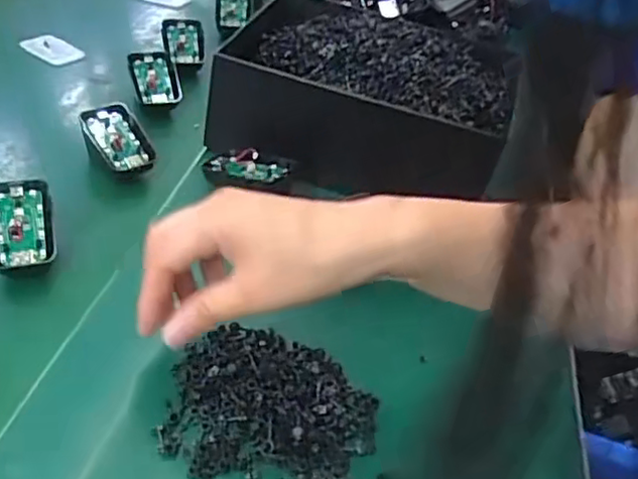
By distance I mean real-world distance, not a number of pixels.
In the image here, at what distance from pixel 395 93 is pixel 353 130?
6.6cm

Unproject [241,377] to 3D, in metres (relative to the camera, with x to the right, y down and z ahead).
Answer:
(-0.044, 0.078, 0.363)

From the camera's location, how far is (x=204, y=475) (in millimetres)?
318

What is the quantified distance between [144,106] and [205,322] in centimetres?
31.5

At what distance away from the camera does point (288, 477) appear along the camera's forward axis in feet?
1.08

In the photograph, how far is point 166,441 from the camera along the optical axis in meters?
0.33

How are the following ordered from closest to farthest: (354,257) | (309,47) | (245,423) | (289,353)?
(354,257), (245,423), (289,353), (309,47)

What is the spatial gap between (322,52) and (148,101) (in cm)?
16.6

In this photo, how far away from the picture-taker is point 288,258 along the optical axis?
0.993 feet

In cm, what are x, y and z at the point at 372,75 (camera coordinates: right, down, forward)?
(4.2, -13.5, 55.5)

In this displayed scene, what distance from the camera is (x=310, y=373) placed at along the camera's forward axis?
376 millimetres

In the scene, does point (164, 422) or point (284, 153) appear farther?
point (284, 153)

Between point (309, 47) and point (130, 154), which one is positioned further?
point (309, 47)

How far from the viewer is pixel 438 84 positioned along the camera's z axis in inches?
21.75

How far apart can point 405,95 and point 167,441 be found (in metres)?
0.34

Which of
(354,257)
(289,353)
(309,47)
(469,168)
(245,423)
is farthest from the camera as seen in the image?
(309,47)

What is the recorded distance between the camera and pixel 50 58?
66.7cm

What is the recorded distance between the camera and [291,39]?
0.57m

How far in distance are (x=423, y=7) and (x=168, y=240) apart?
0.56 meters

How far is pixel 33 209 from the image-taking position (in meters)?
0.42

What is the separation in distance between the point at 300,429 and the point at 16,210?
0.782 feet

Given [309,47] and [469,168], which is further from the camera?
[309,47]

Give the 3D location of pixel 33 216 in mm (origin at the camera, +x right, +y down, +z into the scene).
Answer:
(-191, -16, 414)
